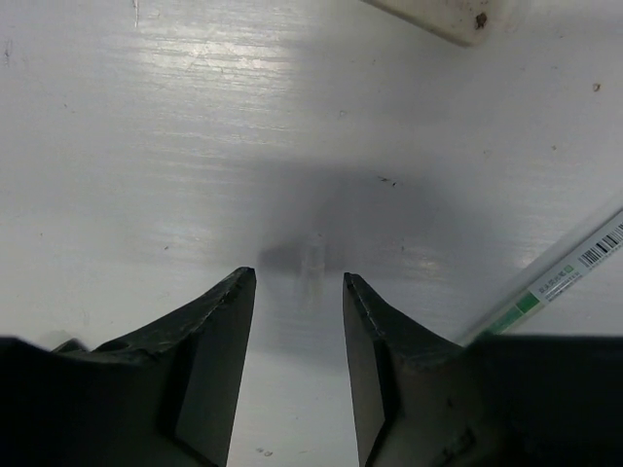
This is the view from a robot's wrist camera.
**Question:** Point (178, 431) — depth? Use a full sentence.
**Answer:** Looking through the camera, point (178, 431) is about 7 cm away.

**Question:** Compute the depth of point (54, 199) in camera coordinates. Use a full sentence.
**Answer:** Measured from the camera, point (54, 199) is 15 cm away.

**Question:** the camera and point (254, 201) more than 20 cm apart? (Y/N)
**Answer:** N

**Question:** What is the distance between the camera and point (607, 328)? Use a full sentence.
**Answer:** The depth of point (607, 328) is 17 cm.

